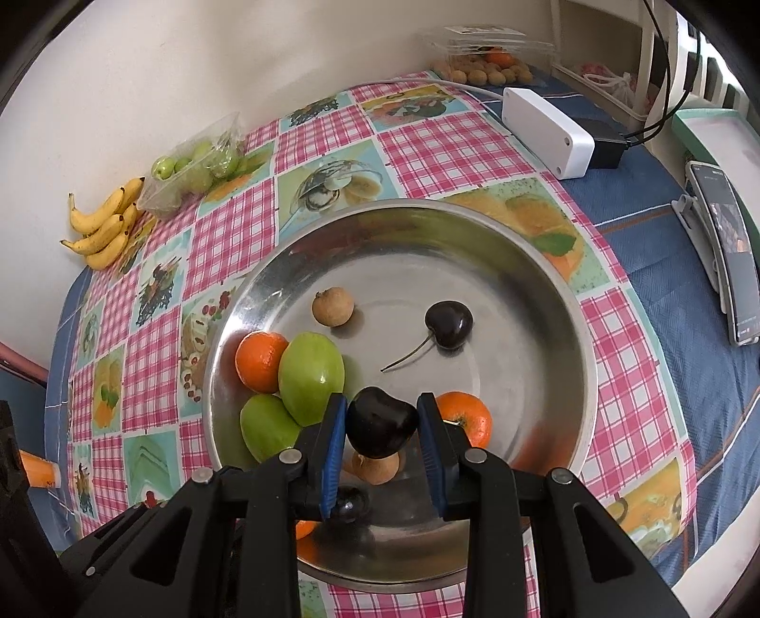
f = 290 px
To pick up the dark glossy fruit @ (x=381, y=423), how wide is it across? about 3 centimeters
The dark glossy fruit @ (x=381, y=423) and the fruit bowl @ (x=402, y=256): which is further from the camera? the fruit bowl
